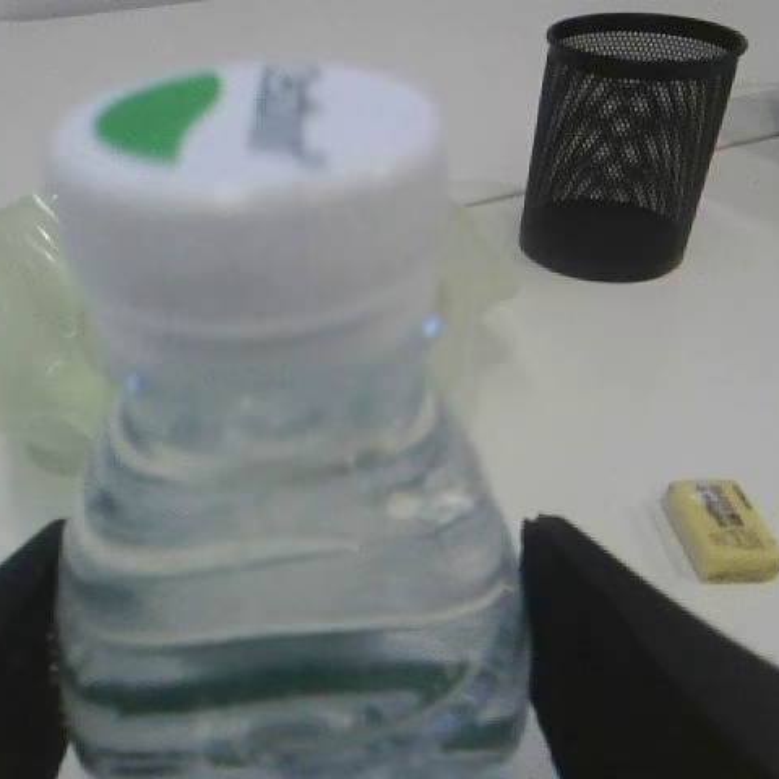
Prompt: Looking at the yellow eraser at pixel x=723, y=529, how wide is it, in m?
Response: That'd be about 0.026 metres.

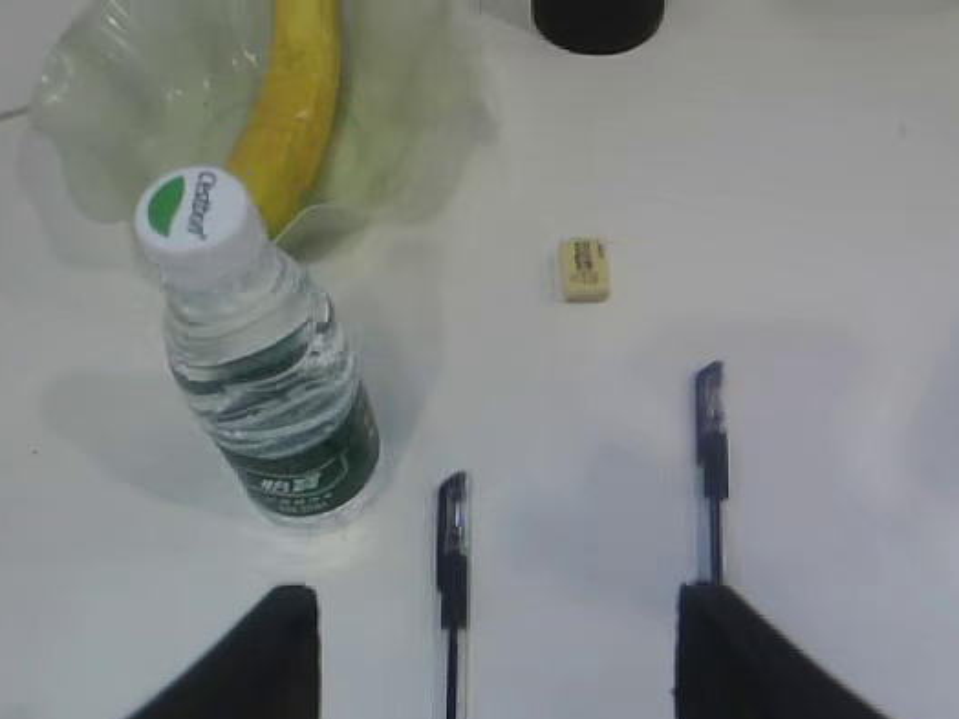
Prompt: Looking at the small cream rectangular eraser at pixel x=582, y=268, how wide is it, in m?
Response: That'd be about 0.024 metres.

